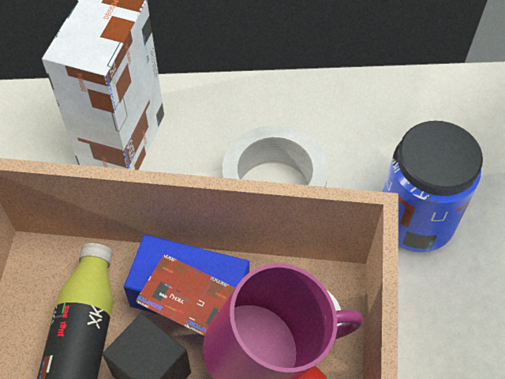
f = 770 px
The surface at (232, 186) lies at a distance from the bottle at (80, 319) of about 0.178 metres.
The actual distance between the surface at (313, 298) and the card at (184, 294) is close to 0.141 metres.
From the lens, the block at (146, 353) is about 0.646 metres away.
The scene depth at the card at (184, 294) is 0.684 metres.
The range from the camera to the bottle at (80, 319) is 0.676 metres.
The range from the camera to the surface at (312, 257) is 0.761 metres.
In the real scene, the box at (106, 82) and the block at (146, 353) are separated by 0.236 metres, point to point.
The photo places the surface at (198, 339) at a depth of 0.719 metres.
